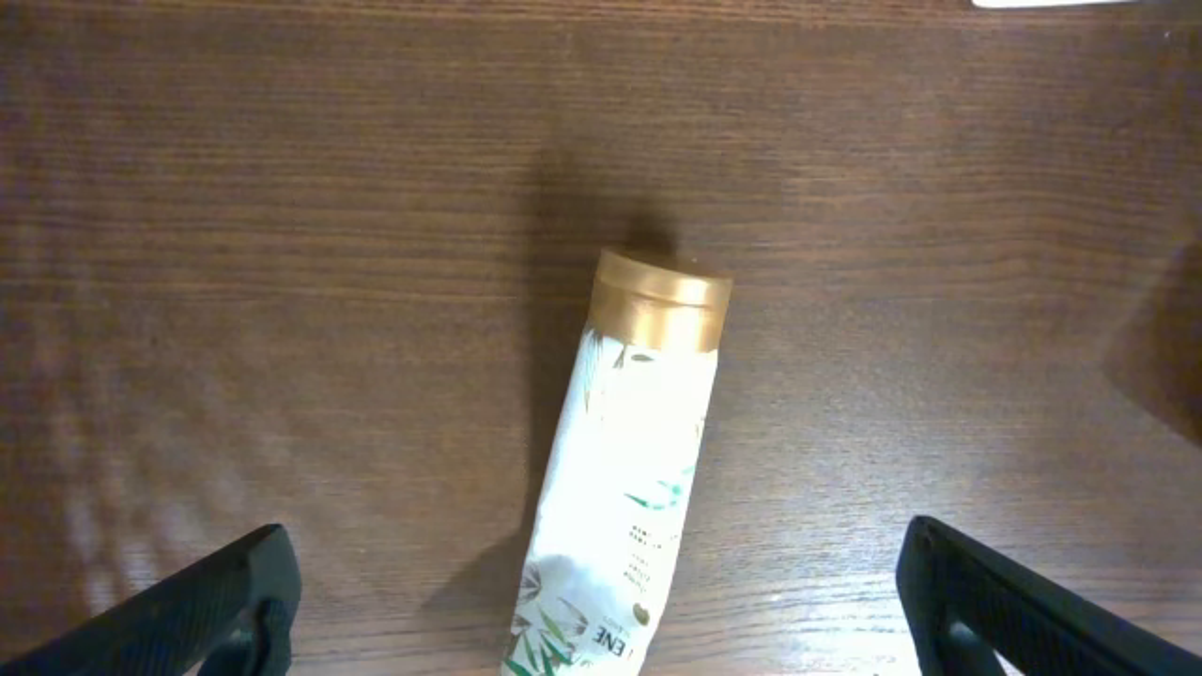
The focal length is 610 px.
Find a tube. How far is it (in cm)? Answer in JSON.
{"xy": [598, 569], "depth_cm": 23.7}
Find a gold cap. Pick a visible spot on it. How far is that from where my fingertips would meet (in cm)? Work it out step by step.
Where the fingertips would meet: pixel (596, 555), depth: about 9.5 cm
Gold cap: pixel (662, 301), depth: about 19.5 cm
Forward = object depth - fingertip depth = 19.5 - 9.5 = 10.0 cm
Right of the fingertips: about 2.0 cm
Down from the fingertips: about -4.6 cm
Straight-line distance = sqrt(forward^2 + right^2 + down^2) = sqrt(10.0^2 + 2.0^2 + (-4.6)^2) = 11.2 cm
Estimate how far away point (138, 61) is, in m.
0.214
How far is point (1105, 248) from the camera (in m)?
0.252
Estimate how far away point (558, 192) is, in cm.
23.3
